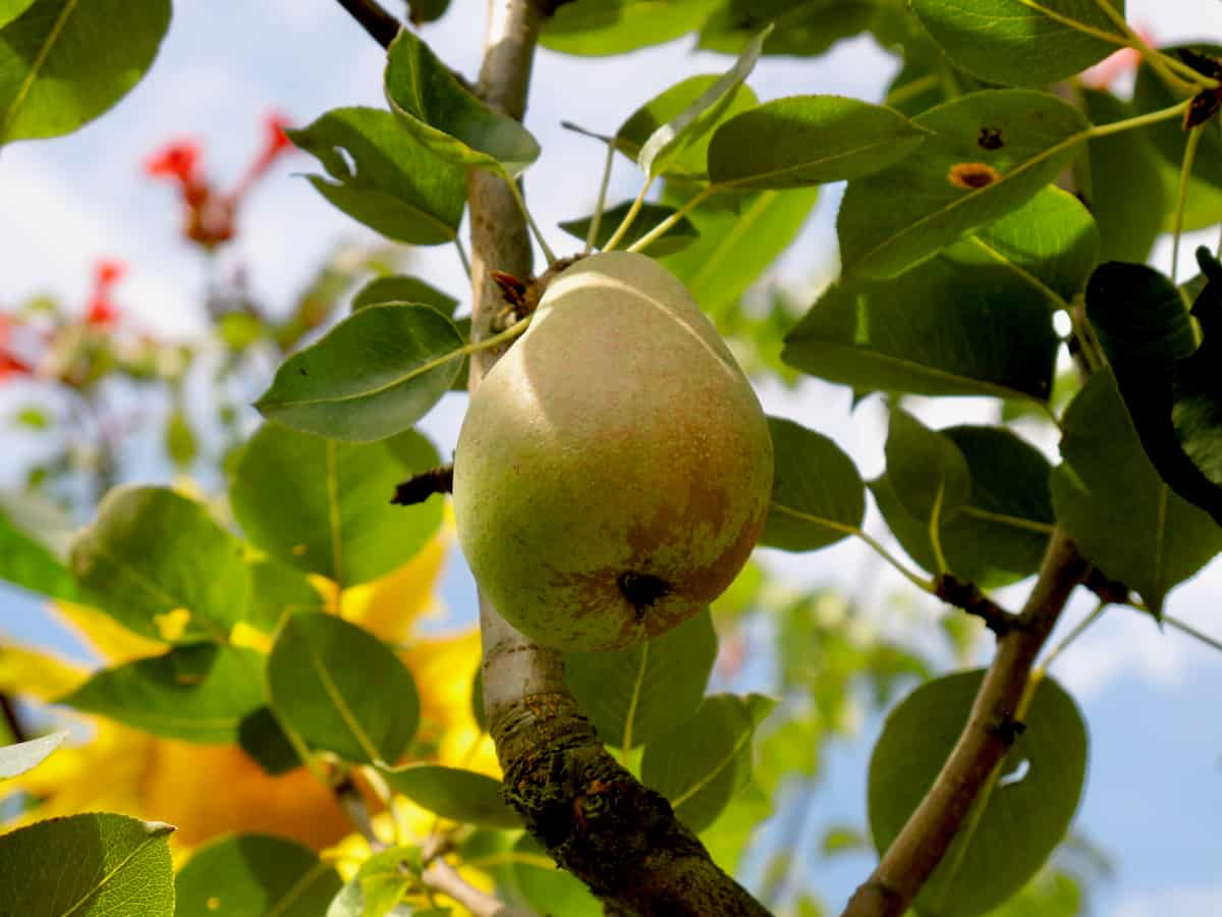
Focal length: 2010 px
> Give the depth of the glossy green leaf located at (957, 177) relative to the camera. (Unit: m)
Depth: 0.390m.
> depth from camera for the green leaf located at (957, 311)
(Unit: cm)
The green leaf located at (957, 311) sits about 43.0cm away.
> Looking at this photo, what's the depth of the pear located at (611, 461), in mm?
The depth is 310mm.
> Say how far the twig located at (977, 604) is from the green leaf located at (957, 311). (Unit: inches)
Approximately 2.6in.
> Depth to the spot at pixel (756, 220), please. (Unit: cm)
The camera is 46.6cm from the spot at pixel (756, 220).
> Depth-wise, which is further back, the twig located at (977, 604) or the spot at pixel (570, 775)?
That's the twig located at (977, 604).
